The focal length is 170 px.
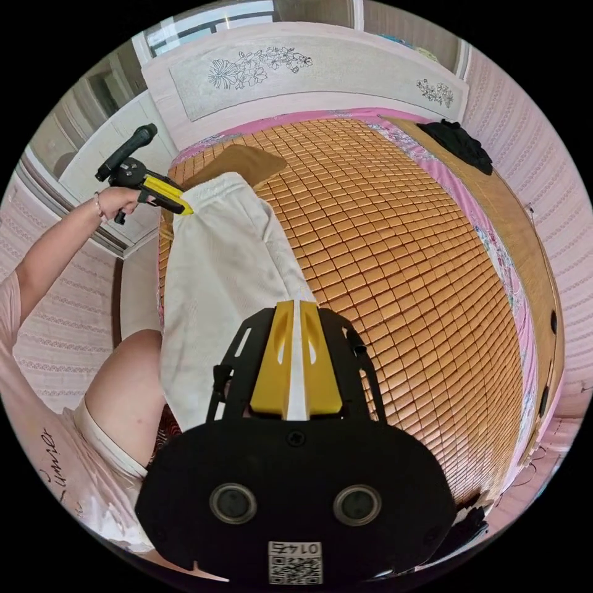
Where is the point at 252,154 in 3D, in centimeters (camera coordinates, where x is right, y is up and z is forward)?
(-13.8, 44.8, 39.3)

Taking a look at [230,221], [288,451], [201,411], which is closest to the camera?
[288,451]

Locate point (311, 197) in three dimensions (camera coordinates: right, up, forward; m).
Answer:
(0.030, 0.247, 0.358)

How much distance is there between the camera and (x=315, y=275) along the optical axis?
12.32 inches

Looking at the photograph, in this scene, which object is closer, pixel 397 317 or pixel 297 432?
pixel 297 432

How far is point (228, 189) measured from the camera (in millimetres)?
343

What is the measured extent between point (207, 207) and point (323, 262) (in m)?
0.30

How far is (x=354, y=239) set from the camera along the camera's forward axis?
12.93 inches

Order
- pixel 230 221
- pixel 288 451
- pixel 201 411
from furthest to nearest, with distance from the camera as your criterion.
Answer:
pixel 230 221
pixel 201 411
pixel 288 451

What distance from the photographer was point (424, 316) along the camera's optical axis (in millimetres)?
294

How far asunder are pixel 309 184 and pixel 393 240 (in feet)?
0.81

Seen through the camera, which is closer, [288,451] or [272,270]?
[288,451]

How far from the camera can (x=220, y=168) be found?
15.16 inches

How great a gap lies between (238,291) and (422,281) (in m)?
0.37

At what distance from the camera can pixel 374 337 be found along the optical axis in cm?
28.9

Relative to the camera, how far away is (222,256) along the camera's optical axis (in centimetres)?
30.8

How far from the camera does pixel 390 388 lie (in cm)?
26.9

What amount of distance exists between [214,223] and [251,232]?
0.09 m

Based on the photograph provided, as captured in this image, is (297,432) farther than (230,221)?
No

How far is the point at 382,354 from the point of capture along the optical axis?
0.28 meters

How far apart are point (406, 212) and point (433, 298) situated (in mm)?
224

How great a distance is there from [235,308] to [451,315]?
44.9 cm

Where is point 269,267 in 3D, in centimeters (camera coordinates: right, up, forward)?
(-5.2, 6.4, 30.0)
